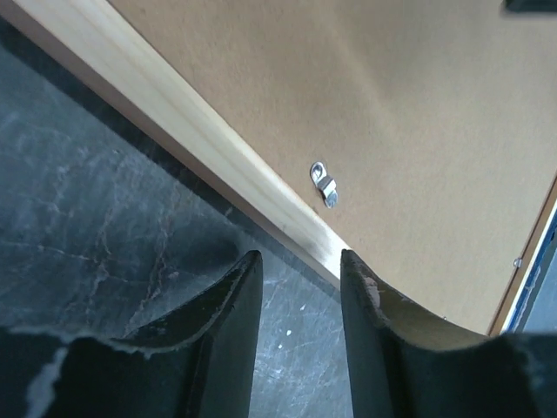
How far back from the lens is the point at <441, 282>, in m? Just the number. 0.260
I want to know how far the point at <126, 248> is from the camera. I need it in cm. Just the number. 12.3
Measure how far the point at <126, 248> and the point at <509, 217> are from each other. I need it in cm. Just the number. 32.6
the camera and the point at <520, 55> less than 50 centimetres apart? yes
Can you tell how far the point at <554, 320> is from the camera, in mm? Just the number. 603
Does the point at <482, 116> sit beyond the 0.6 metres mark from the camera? no
